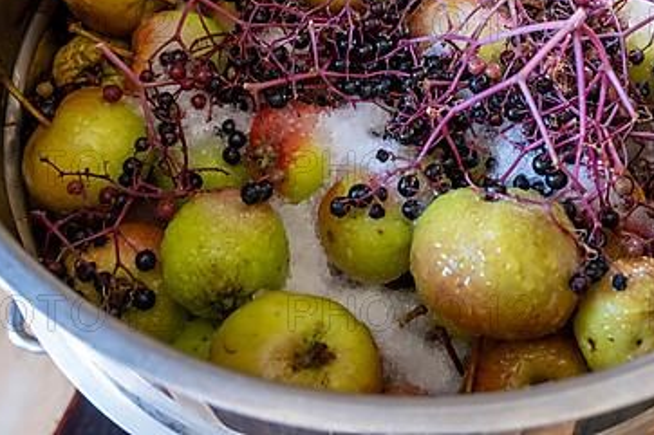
Query: length the apple @ column 300, row 343 please
I need it in mm. A rough figure will do.
Result: 58
Query: What's the z-distance of the apple @ column 300, row 343 from the camera? I need it in mm. A rough figure will do.
Result: 622
